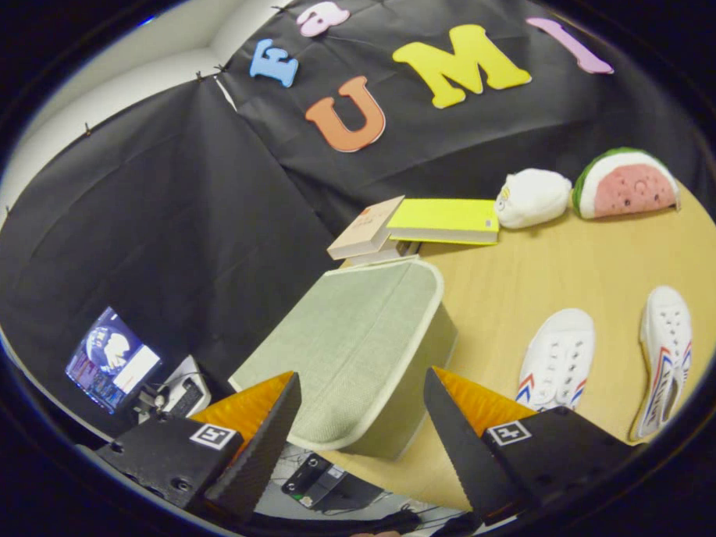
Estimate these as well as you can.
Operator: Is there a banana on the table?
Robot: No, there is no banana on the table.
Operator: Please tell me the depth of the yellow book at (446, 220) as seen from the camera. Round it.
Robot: 21 inches
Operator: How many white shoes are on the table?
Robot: Two shoes.
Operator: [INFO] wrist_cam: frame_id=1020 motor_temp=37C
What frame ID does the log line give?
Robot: The log line gives a frame ID of 1020.
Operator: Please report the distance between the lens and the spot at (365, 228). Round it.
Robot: 25 inches
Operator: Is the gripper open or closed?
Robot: It is open.
